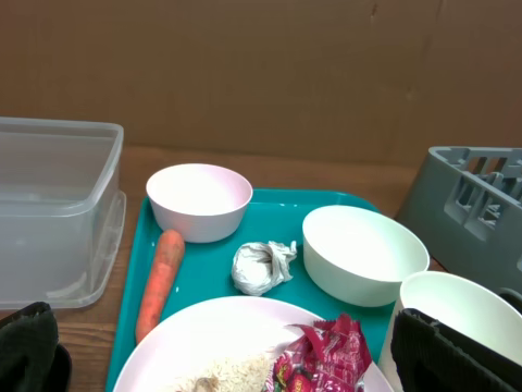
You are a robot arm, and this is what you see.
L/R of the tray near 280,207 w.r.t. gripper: right
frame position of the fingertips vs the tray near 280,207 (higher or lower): lower
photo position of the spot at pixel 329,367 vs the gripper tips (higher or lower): lower
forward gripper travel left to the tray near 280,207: 13.4 inches
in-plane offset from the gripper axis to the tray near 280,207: 2.8 inches to the right and 5.7 inches down
